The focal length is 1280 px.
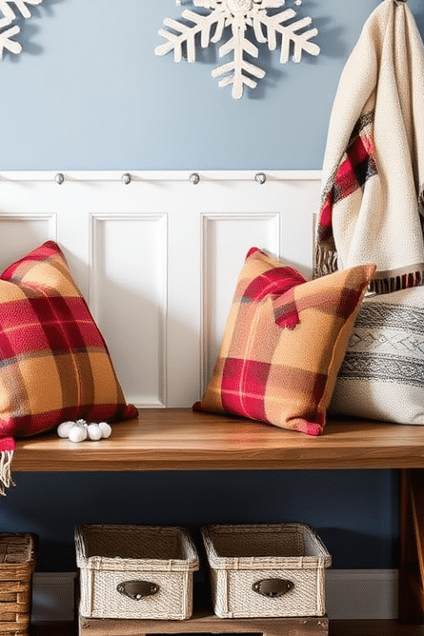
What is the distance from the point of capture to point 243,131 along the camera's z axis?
120 inches

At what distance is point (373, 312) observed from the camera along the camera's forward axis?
2.91m

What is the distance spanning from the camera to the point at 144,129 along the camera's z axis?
9.89ft

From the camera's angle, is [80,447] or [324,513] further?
[324,513]

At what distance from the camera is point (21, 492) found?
306 centimetres

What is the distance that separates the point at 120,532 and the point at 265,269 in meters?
0.70

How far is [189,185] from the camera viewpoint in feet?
9.90

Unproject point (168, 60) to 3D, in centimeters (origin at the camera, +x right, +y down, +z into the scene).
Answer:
(-10, -61, 300)

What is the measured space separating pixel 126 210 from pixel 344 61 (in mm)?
629

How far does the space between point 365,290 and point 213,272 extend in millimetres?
404

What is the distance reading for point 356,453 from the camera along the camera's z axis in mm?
2703

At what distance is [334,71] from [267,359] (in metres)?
0.73

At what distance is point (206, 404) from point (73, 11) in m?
0.97

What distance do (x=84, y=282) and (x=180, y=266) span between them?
0.76 feet

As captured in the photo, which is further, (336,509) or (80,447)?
(336,509)

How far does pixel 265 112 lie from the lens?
3041mm

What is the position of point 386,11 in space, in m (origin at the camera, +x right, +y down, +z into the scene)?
(0.40, -0.70, 2.96)

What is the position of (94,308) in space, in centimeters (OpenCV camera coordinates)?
(-28, -2, 303)

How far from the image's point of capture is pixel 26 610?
2.81 m

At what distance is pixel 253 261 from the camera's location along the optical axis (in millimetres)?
2998
